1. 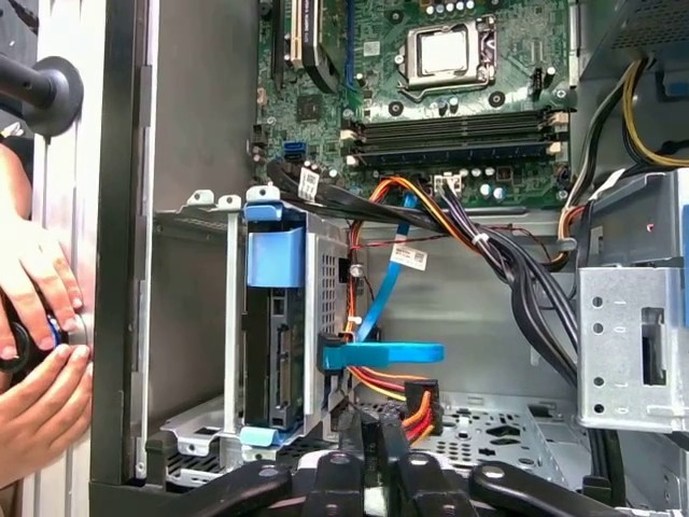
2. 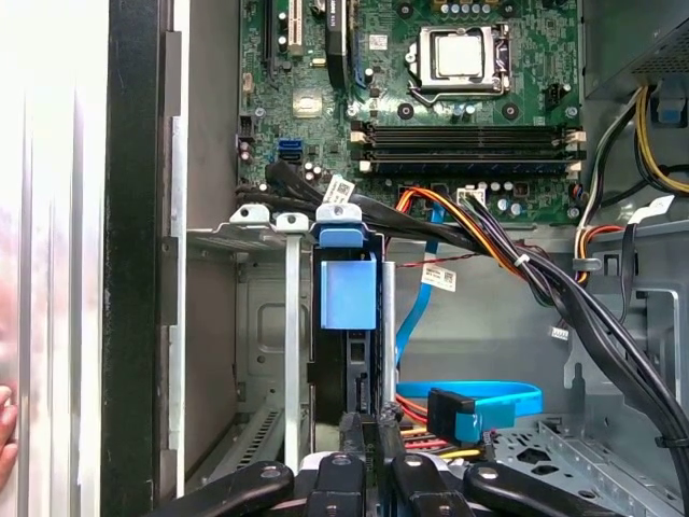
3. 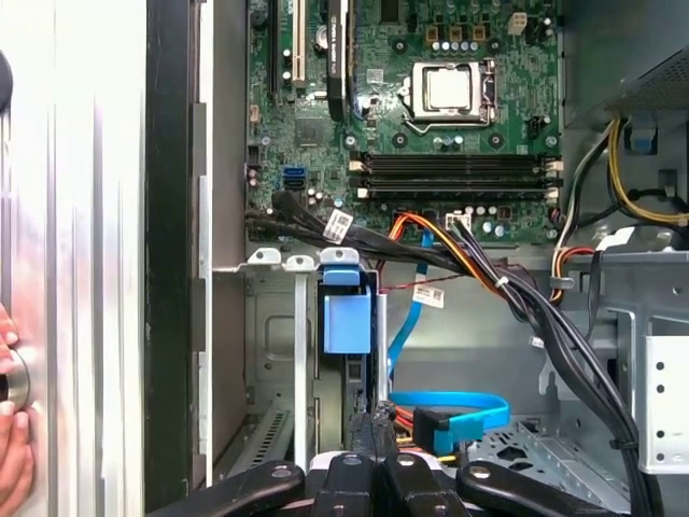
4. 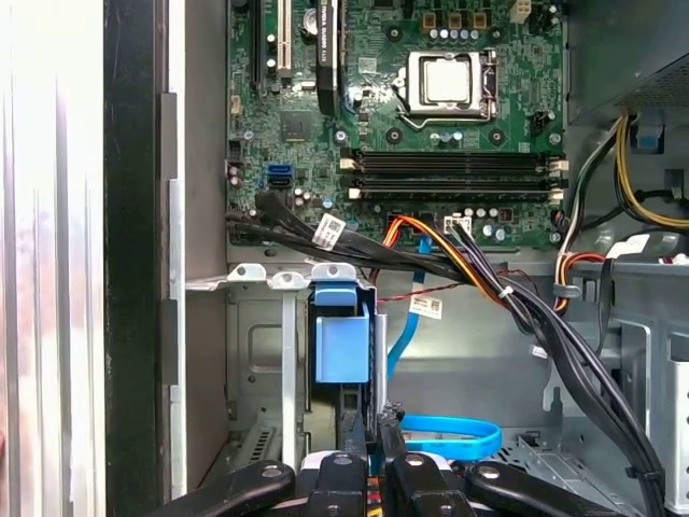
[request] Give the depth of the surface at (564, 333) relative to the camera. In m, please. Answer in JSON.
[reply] {"estimate_m": 0.241}
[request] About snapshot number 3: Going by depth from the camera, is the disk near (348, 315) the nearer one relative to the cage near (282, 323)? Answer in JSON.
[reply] {"estimate": true}
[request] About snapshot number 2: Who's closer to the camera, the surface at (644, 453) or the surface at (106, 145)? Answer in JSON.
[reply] {"estimate": "surface at (106, 145)"}
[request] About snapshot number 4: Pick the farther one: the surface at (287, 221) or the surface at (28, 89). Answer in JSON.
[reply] {"estimate": "surface at (28, 89)"}
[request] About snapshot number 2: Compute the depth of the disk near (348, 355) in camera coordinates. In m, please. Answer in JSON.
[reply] {"estimate_m": 0.167}
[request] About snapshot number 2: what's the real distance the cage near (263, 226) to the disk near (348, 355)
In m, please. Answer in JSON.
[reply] {"estimate_m": 0.061}
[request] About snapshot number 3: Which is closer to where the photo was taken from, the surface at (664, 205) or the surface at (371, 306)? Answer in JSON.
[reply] {"estimate": "surface at (371, 306)"}
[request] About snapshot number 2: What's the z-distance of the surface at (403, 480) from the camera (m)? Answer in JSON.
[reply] {"estimate_m": 0.097}
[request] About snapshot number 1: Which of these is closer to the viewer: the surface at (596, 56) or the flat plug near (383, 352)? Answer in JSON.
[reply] {"estimate": "flat plug near (383, 352)"}
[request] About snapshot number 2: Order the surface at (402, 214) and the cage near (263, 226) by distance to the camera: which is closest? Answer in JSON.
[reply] {"estimate": "cage near (263, 226)"}
